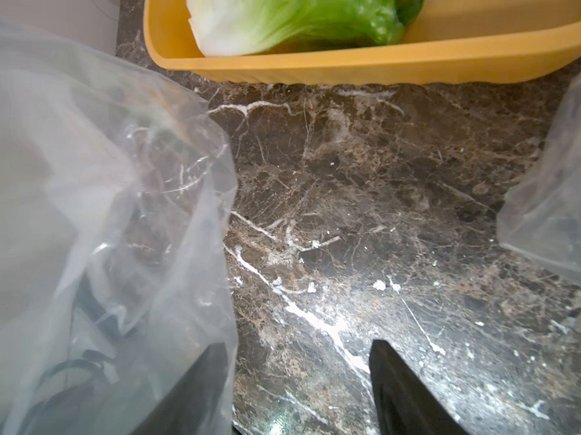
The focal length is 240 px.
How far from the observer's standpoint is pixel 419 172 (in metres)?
0.181

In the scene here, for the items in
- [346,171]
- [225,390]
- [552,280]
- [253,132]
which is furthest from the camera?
[225,390]

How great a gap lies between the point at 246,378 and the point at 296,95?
28.9cm

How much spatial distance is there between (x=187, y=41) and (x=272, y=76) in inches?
5.24

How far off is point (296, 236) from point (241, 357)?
0.494 feet

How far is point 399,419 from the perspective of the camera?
0.072 meters

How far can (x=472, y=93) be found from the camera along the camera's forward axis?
0.537ft

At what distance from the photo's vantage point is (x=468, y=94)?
165mm

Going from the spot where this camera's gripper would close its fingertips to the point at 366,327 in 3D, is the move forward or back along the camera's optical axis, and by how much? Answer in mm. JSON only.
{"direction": "forward", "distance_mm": 110}

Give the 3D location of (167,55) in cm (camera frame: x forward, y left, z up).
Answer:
(23.7, 11.8, 14.6)

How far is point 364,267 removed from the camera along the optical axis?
20.5 cm

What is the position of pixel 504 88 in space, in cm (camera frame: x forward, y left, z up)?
(15.5, -14.1, 7.9)

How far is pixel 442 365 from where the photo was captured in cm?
17.6

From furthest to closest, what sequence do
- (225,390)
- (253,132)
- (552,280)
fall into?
(225,390)
(253,132)
(552,280)

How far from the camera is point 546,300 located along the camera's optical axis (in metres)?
0.146

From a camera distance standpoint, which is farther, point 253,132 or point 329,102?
point 253,132

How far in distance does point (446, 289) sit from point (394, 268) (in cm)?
3.7

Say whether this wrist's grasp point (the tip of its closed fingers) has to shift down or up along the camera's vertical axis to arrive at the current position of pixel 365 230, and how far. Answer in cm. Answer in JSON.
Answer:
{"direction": "up", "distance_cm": 4.0}

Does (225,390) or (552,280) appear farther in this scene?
(225,390)

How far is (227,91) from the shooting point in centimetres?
28.2

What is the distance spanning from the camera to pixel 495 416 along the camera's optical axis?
6.33 inches

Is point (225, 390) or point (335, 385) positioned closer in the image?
point (335, 385)

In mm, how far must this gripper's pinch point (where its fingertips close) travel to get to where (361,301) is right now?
126

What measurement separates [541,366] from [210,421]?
19.7 cm

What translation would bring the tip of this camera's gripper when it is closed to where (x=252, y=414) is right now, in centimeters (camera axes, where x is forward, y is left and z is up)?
(17.9, 4.5, -15.5)

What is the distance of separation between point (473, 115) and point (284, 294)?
209mm

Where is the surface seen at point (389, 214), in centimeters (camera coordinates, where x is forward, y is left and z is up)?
(19.3, -8.0, 0.2)
